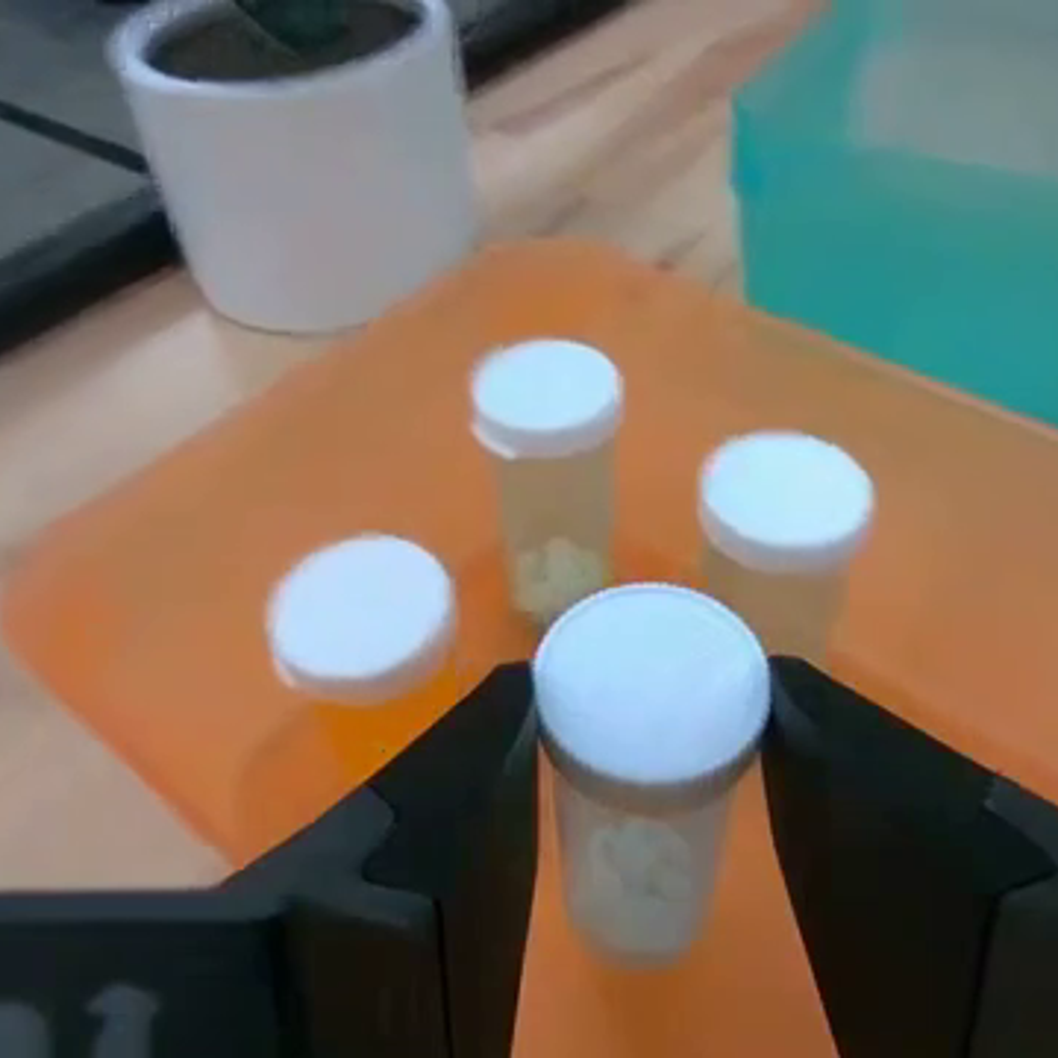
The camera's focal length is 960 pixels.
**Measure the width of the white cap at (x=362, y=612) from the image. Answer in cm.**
2.6 cm

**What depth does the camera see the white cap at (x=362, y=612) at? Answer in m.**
0.136 m

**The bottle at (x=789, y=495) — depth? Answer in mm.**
147 mm

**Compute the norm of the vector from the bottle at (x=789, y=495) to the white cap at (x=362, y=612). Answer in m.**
0.067 m

